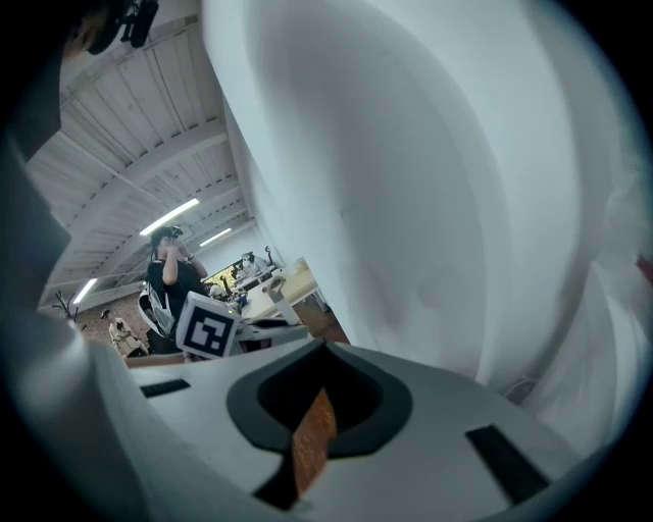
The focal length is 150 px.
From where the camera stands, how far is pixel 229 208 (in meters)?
4.46

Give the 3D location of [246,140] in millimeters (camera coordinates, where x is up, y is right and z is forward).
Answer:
(438, -292, 437)

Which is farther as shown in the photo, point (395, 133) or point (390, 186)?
point (390, 186)

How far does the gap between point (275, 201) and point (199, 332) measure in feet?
1.49

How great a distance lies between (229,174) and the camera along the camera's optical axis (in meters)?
2.89

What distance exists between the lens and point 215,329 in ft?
0.50

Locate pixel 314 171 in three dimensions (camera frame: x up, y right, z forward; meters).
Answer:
(0.137, -0.018, 0.217)

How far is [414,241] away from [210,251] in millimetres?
6496

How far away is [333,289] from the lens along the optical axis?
45.3 cm

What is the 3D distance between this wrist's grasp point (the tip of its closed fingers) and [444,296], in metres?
0.13

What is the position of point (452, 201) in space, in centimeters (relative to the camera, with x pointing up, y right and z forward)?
(4.3, 9.1, 8.9)

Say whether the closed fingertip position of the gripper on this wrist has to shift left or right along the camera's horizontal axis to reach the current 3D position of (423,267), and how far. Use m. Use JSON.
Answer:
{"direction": "right", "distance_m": 0.107}

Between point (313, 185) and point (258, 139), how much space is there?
0.28 m

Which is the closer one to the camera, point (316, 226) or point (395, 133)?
point (395, 133)

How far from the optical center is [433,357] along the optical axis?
0.19 metres

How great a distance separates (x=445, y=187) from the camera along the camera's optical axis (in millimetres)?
89

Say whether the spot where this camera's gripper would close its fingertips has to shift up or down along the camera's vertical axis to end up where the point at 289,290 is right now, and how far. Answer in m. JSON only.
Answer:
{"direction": "down", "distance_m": 0.147}

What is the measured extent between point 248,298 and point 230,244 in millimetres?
4910

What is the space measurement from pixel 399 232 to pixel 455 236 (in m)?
0.06

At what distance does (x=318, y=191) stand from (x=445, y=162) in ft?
0.63

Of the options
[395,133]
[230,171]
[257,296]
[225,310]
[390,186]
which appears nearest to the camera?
[395,133]

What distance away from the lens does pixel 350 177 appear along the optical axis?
165 millimetres

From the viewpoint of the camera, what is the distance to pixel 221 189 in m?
2.94

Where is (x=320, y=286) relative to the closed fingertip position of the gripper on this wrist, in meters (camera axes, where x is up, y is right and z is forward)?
(-0.047, -0.015, 0.462)

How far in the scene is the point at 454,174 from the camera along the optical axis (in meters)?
0.08

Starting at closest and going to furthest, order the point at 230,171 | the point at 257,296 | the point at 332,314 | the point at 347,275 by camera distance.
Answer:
the point at 347,275
the point at 257,296
the point at 332,314
the point at 230,171

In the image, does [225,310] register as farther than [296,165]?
No
